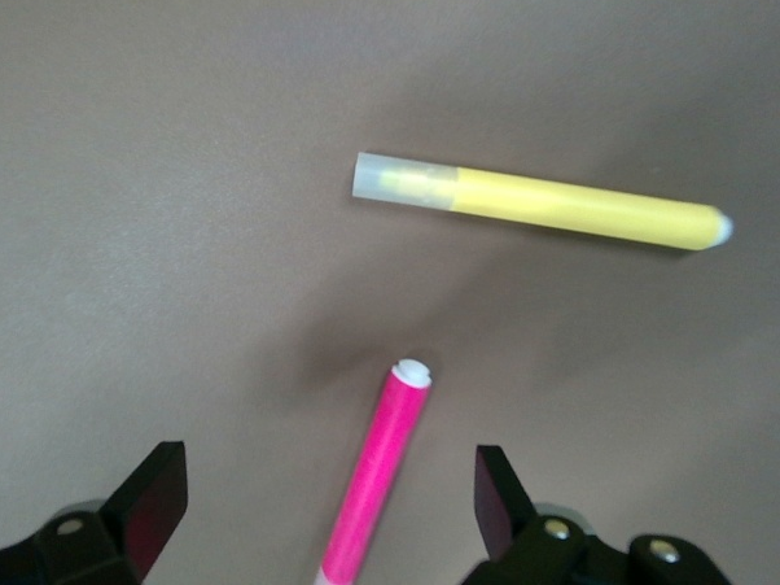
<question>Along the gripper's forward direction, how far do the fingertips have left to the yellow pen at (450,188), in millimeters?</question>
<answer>19 mm</answer>
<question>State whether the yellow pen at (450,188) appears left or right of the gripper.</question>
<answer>Right</answer>
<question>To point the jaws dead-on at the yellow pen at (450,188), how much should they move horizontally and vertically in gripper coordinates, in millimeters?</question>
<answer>Right: 39 mm, up: 88 mm</answer>
